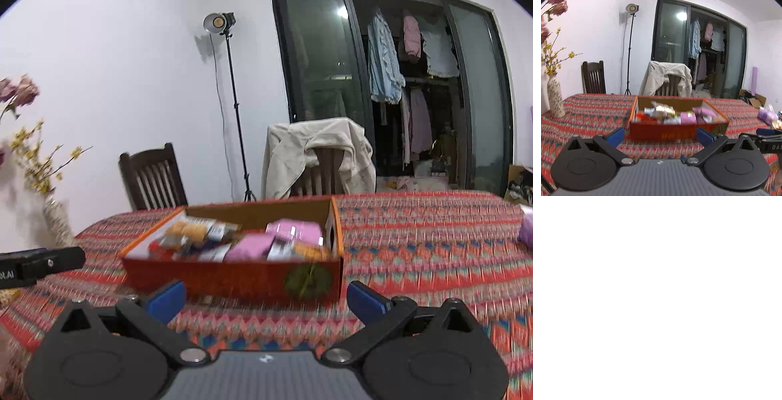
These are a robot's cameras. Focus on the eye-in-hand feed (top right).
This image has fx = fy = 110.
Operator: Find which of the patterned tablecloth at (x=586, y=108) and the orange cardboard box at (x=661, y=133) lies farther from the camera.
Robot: The patterned tablecloth
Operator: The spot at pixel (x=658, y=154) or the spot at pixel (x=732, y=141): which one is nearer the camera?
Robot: The spot at pixel (x=732, y=141)
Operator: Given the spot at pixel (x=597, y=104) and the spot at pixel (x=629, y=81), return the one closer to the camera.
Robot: The spot at pixel (x=597, y=104)
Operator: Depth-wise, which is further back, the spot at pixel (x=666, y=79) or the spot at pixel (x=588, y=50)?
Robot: The spot at pixel (x=666, y=79)
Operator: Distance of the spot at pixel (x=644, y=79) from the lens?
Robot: 1269 millimetres
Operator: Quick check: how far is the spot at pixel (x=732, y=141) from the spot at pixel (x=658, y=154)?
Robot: 230 millimetres
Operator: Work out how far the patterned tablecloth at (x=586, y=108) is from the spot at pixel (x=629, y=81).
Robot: 1426 millimetres
